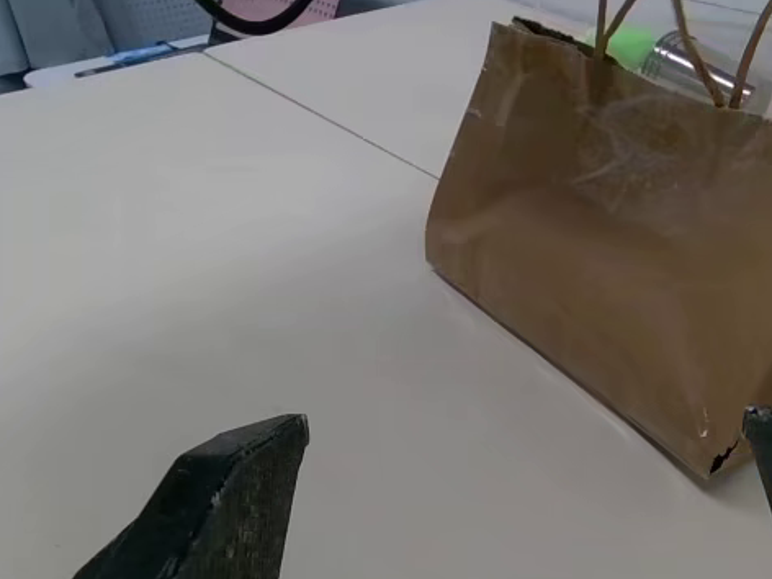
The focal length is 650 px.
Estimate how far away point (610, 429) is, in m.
0.279
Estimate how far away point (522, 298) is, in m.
0.309
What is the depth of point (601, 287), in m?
0.276
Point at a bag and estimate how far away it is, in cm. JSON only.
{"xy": [691, 252], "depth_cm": 24.9}
